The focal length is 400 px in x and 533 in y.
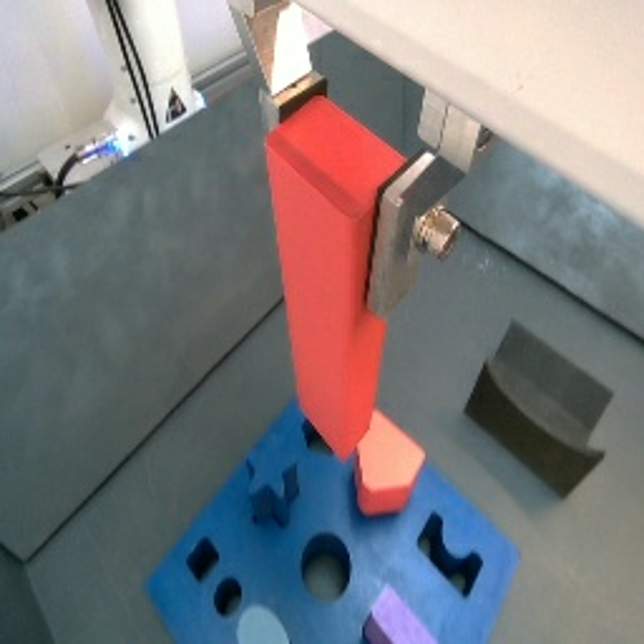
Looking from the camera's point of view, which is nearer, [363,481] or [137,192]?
[363,481]

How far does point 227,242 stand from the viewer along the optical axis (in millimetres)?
497

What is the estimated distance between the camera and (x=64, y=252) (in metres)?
0.399

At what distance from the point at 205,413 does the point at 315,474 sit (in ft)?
0.522

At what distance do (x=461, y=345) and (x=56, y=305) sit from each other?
0.468 meters

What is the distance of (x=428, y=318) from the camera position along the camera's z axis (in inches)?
21.01

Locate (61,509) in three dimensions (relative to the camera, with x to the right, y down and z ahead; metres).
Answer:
(-0.256, 0.140, 0.395)

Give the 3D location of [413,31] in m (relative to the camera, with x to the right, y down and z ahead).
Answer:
(0.017, -0.039, 0.069)

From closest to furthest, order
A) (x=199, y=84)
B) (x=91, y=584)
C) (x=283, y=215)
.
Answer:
(x=283, y=215), (x=91, y=584), (x=199, y=84)

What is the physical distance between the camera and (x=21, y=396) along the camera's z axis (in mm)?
378

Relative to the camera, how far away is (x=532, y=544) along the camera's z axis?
0.390 m

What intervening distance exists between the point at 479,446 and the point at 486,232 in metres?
0.272

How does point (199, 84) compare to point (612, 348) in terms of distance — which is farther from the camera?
point (199, 84)

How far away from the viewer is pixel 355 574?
330mm

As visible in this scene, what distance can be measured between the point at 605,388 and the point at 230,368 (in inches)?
17.09

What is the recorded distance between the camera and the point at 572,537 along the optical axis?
394 mm

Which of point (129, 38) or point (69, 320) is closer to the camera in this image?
point (69, 320)

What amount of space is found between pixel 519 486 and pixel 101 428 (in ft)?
1.472

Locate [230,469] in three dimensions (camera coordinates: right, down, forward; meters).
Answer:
(-0.092, 0.118, 0.429)

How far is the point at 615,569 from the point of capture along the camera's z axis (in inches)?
14.90

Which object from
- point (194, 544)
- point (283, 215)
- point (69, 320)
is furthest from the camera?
point (69, 320)

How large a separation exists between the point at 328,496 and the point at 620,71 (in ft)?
1.128

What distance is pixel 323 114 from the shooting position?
0.128m
